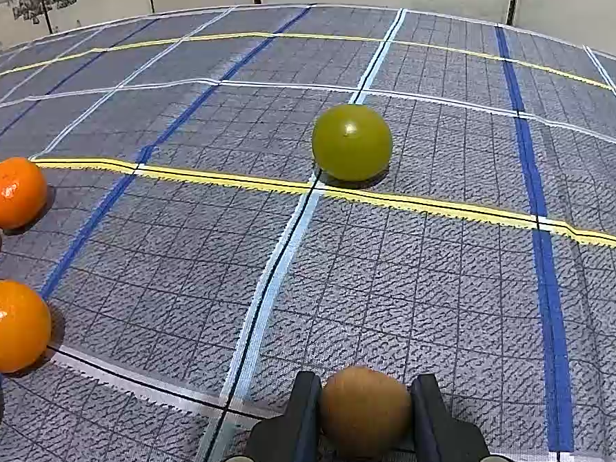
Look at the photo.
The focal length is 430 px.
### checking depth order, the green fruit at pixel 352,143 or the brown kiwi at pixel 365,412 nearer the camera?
the brown kiwi

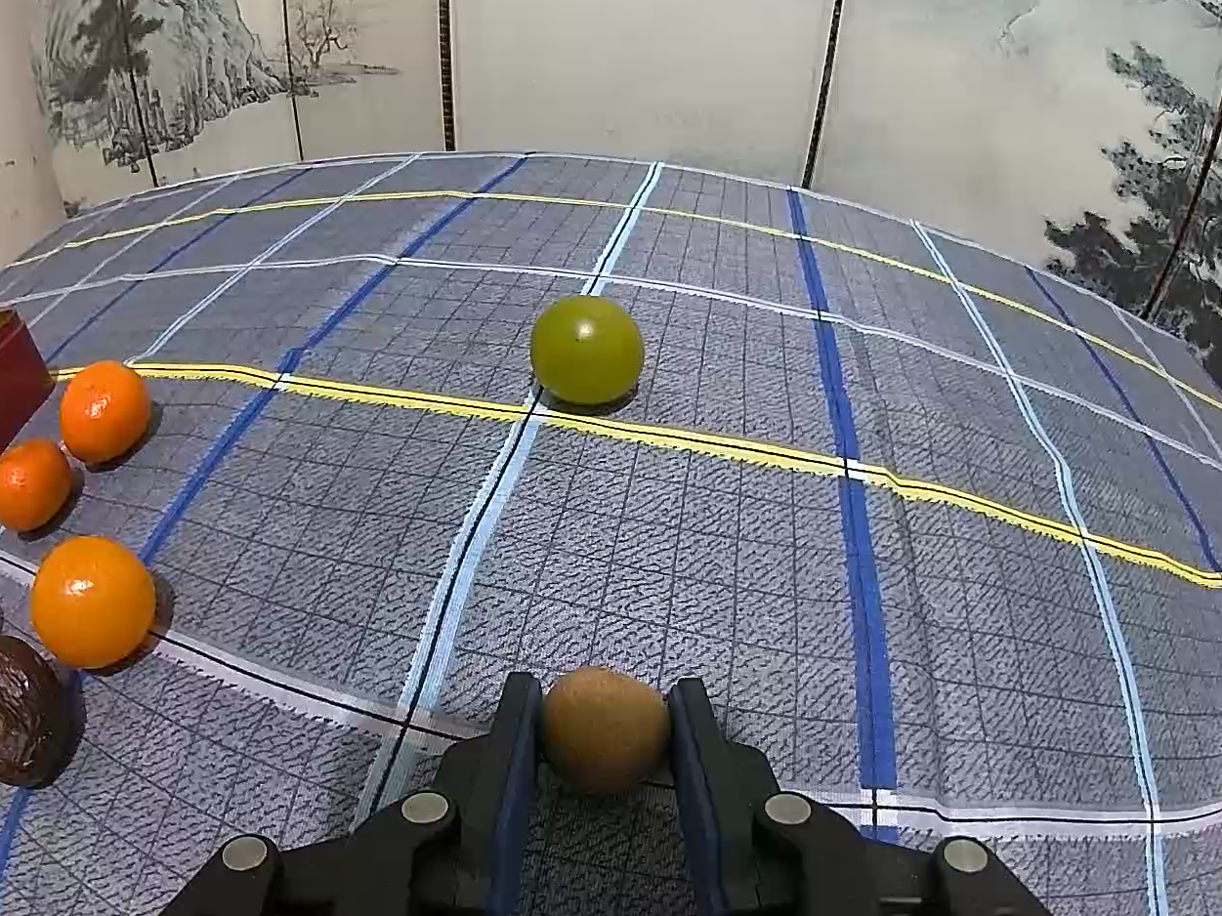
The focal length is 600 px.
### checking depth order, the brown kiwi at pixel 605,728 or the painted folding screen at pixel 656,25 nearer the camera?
the brown kiwi

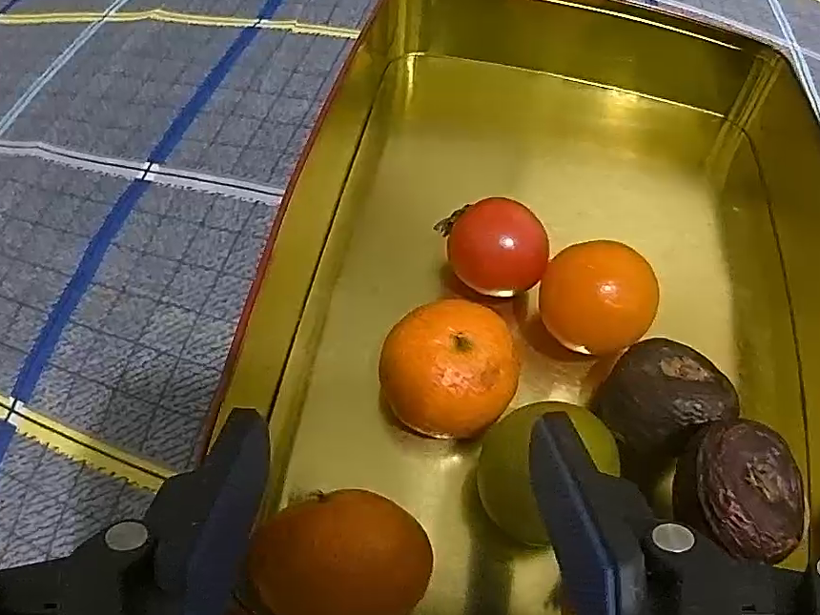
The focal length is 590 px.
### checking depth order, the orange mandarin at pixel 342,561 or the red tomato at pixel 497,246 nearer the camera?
the orange mandarin

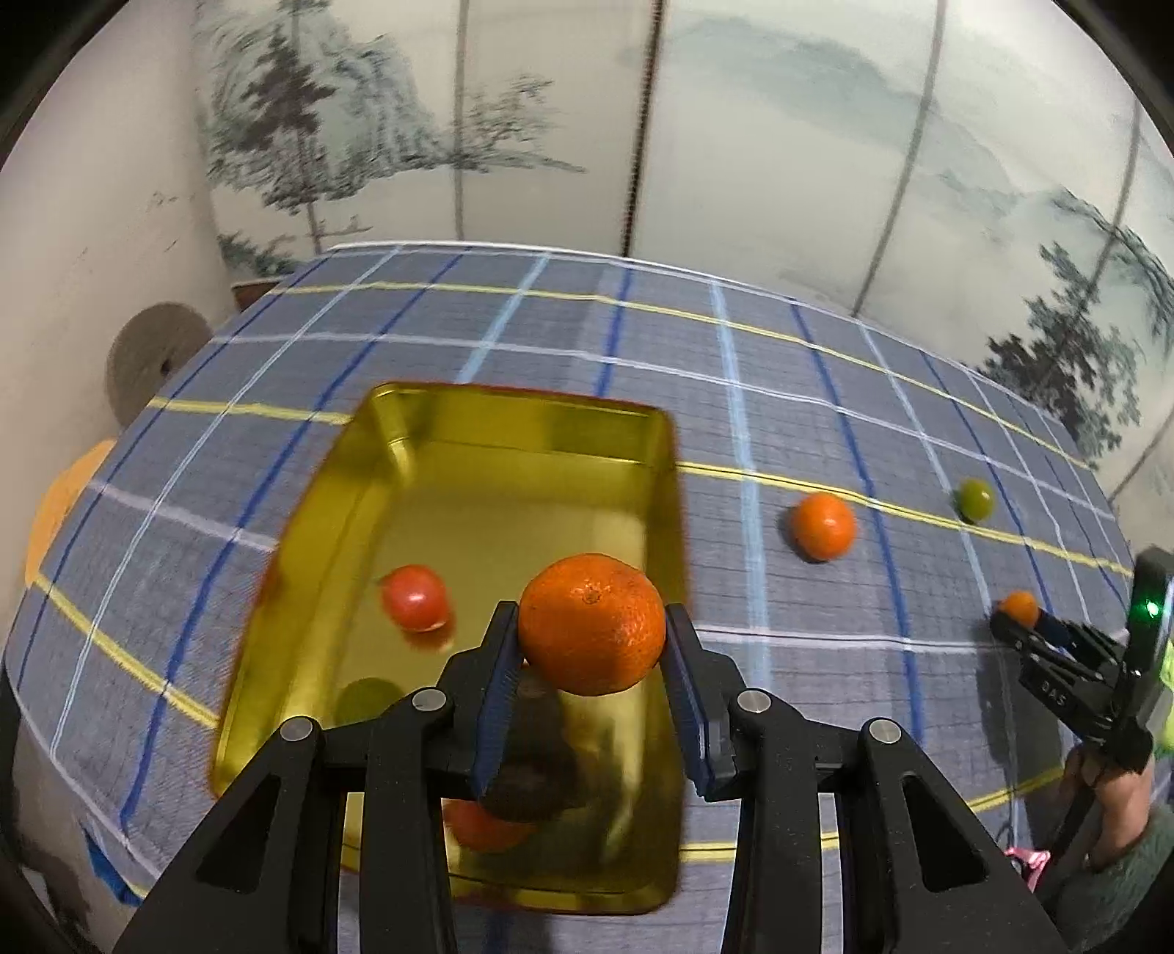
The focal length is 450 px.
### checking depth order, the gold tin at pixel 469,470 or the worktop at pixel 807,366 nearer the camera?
the gold tin

